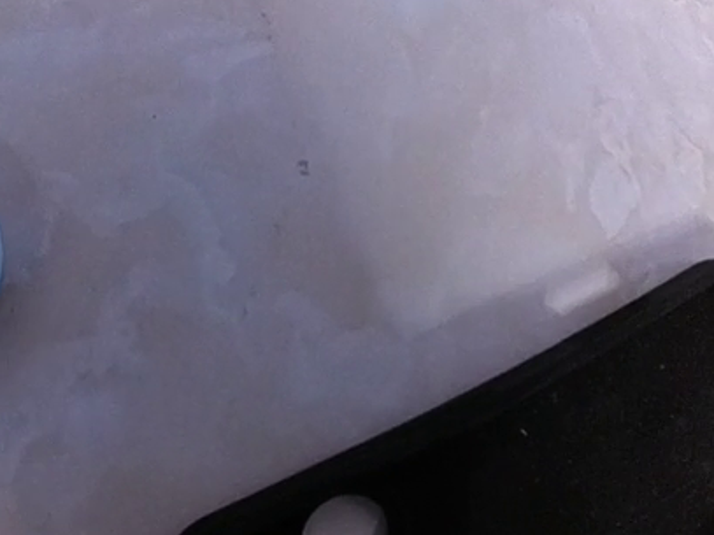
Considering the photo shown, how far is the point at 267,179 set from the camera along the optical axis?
0.105 meters

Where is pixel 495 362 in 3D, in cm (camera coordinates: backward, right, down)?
(-11.8, 2.7, 1.8)

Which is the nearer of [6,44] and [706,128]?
[6,44]

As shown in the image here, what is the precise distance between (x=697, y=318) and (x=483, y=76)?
74 millimetres

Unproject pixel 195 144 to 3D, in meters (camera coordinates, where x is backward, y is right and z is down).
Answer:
(-0.101, -0.027, -0.021)

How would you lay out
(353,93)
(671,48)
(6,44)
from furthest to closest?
(671,48) → (353,93) → (6,44)

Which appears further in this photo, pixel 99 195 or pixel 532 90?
pixel 532 90

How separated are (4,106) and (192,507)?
7.5 cm

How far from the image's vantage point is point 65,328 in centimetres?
9.1

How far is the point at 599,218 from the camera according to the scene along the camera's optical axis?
0.130 m

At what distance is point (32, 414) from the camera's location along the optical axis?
0.088m

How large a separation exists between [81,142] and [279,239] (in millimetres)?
38

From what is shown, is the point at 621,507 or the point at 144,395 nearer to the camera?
the point at 144,395

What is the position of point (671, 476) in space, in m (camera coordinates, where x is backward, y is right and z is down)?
(-0.125, 0.073, 0.047)

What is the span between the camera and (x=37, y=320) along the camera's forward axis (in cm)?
9.0

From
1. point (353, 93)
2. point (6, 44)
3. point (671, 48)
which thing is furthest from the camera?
point (671, 48)

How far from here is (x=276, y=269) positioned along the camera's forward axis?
104mm

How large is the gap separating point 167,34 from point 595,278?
0.324ft

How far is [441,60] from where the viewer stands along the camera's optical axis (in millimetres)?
119

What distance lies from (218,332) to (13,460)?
4.1 cm

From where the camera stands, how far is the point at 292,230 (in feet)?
0.347

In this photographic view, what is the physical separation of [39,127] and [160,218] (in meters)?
0.026

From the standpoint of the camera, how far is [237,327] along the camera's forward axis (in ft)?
0.332
